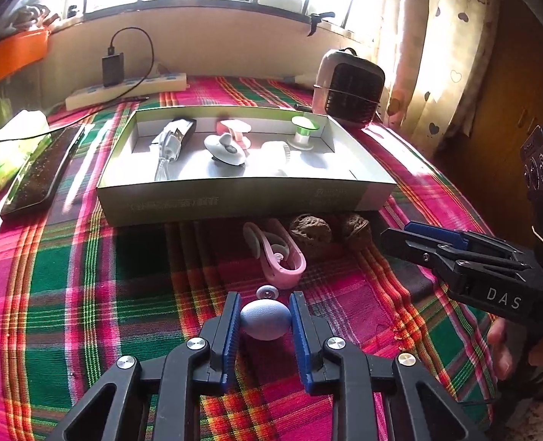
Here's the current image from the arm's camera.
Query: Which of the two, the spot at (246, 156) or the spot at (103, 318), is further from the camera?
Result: The spot at (246, 156).
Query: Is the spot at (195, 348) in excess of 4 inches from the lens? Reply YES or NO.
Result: NO.
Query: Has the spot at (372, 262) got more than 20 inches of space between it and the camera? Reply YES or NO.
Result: NO.
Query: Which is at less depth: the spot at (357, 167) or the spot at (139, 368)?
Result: The spot at (139, 368).
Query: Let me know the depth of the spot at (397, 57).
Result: Approx. 16 inches.
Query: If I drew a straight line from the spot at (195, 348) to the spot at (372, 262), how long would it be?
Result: Approx. 6 inches.
